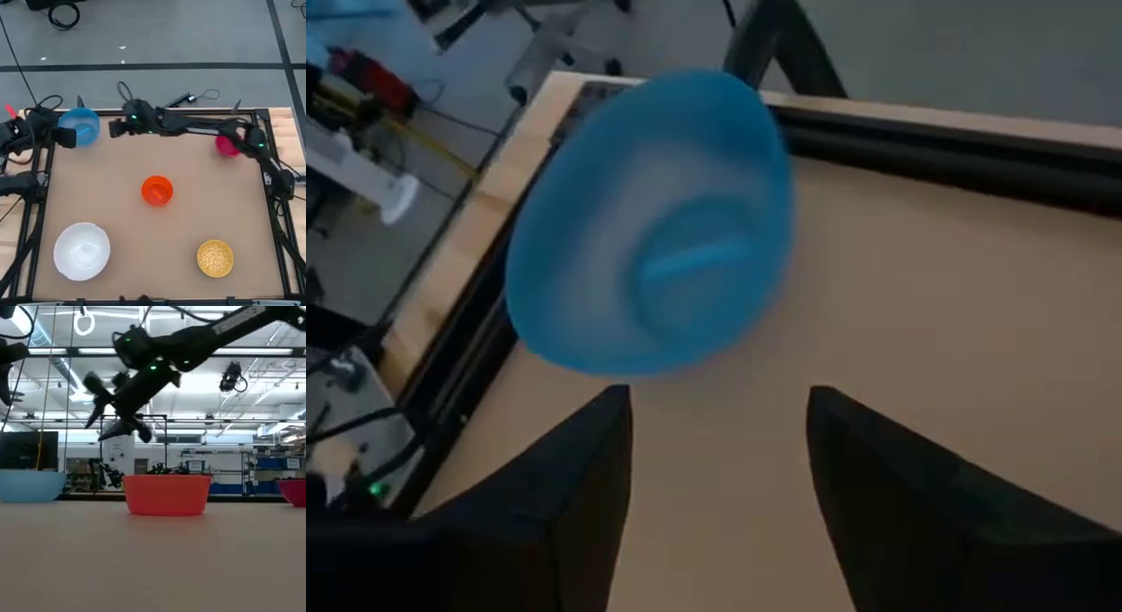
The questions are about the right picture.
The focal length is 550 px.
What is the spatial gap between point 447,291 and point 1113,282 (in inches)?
17.26

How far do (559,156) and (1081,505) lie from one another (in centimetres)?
30.2

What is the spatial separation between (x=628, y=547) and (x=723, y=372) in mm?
100

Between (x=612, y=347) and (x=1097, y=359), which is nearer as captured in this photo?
(x=1097, y=359)

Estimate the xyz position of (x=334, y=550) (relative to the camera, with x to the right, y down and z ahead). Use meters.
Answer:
(-0.024, 0.016, 0.033)

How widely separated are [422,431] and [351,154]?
8.291ft

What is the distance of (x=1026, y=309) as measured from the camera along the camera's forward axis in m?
0.23

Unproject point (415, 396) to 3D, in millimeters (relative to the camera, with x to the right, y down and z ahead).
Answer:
(-221, 67, 389)

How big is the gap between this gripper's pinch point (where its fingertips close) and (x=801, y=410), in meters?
0.15

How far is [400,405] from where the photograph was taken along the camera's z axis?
1.270 feet

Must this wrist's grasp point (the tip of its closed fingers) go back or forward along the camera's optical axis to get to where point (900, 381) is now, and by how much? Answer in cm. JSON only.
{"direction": "forward", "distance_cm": 12.8}

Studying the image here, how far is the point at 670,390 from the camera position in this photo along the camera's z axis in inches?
11.71

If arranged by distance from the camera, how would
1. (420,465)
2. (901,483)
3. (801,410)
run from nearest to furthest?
1. (901,483)
2. (801,410)
3. (420,465)

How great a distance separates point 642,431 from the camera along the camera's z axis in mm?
297

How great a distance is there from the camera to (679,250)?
13.15 inches

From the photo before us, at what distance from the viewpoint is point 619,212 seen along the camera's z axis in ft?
1.16

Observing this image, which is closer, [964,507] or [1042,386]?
[964,507]

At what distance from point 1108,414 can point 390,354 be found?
1.608 feet

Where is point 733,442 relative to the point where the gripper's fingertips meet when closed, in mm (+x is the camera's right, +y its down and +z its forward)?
(8, 46, 156)

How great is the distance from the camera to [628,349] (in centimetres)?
30.2

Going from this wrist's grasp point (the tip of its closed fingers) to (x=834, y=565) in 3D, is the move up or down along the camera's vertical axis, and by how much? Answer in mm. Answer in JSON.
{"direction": "down", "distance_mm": 84}

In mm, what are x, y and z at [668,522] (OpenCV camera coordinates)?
(-22, 105, 267)

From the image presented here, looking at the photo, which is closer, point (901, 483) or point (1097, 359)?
point (901, 483)

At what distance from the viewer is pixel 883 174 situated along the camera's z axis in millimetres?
282

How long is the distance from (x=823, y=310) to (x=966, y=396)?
0.240 feet

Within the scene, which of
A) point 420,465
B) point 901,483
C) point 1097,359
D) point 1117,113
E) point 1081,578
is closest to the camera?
point 1081,578

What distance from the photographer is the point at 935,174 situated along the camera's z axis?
26.5 centimetres
